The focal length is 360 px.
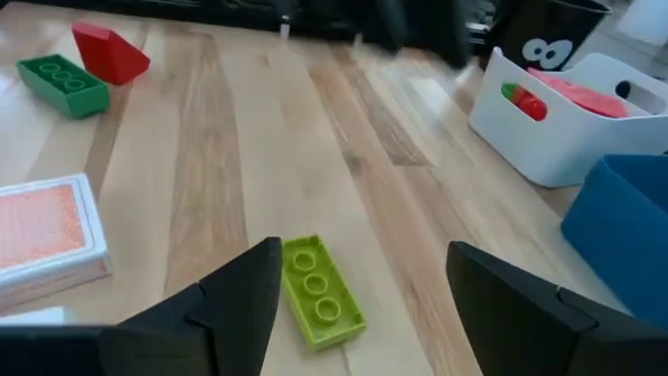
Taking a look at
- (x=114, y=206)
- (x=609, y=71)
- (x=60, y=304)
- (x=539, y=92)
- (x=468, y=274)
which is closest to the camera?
(x=468, y=274)

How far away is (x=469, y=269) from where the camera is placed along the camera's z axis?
3.59 inches

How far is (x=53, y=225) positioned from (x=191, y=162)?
101 millimetres

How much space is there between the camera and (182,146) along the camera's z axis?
0.929 feet

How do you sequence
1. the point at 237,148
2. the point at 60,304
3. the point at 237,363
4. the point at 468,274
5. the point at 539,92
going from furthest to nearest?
the point at 539,92
the point at 237,148
the point at 60,304
the point at 468,274
the point at 237,363

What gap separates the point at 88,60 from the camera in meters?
0.31

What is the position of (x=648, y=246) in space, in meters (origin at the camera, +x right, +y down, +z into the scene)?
(0.202, 0.038, 0.233)

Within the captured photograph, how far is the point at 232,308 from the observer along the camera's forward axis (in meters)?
0.07

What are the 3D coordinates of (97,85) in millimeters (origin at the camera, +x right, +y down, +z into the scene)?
(-182, -79, 279)

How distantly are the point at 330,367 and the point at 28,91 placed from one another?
12.61 inches

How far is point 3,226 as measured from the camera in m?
0.18

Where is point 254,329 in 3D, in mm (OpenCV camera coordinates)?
(-18, 31, 80)

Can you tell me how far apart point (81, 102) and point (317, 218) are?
200 mm

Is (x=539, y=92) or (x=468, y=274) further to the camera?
(x=539, y=92)

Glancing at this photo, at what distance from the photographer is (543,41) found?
0.49m

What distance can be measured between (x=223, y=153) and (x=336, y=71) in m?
0.22

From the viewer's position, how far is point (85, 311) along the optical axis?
0.576ft

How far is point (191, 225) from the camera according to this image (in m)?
0.23

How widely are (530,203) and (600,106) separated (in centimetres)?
11.8

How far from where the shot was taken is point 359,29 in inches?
6.02

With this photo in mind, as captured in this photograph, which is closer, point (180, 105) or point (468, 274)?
point (468, 274)

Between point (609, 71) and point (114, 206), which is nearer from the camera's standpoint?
point (114, 206)

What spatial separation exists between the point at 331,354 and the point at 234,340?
0.13 metres
